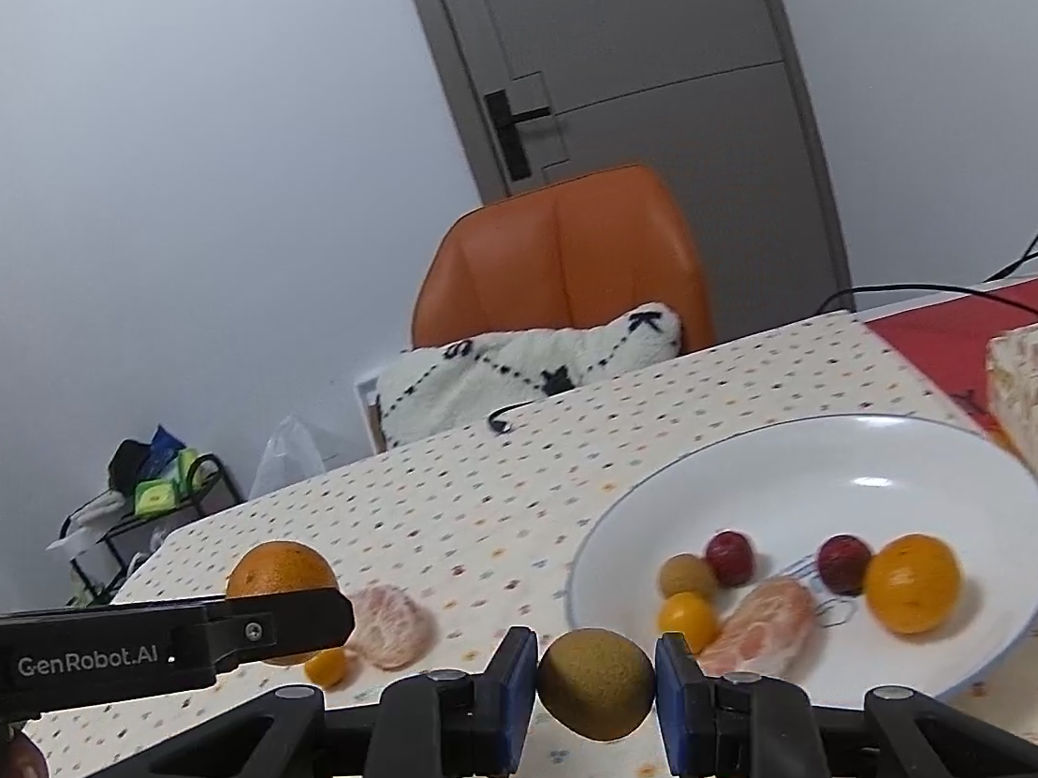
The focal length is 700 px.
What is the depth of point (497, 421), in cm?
61.0
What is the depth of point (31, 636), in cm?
10.5
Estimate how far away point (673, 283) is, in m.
0.89
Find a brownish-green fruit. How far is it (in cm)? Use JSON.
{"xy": [592, 672], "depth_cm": 12.4}
